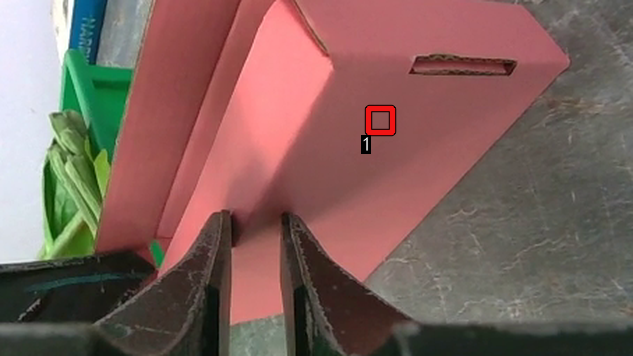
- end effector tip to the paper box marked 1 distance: 1.8 inches
